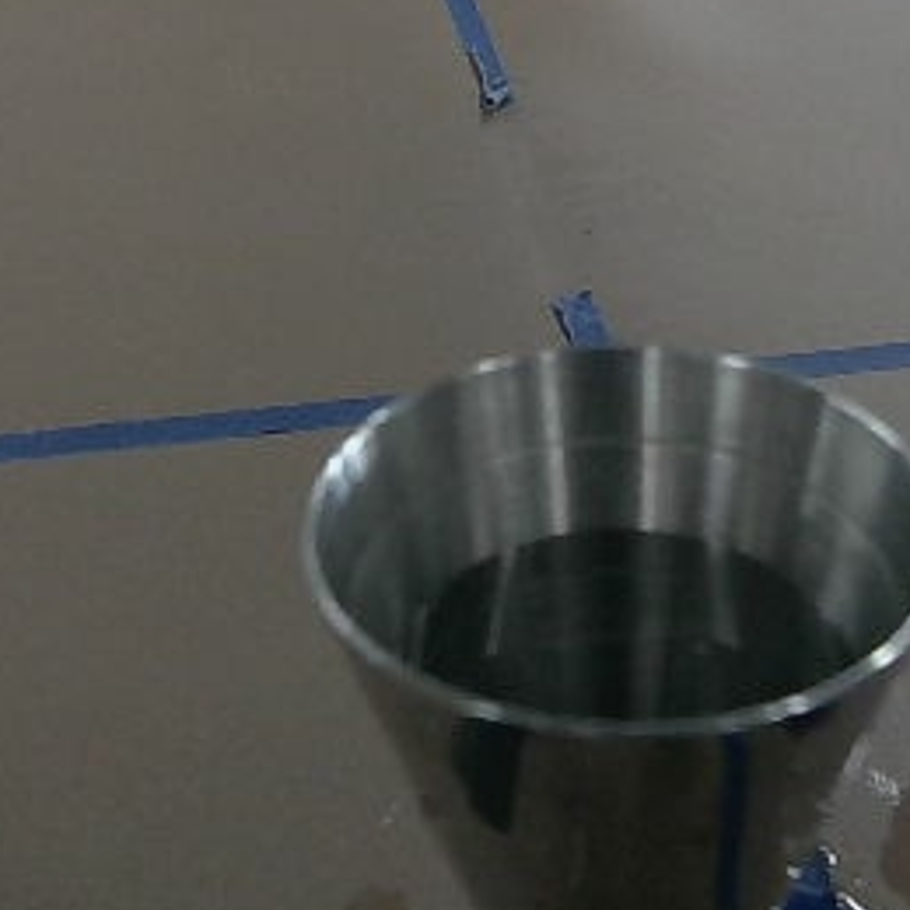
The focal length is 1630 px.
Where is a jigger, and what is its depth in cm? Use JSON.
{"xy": [628, 586], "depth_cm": 14.6}
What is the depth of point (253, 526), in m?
0.311
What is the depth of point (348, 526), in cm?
12.9
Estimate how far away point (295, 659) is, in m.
0.279
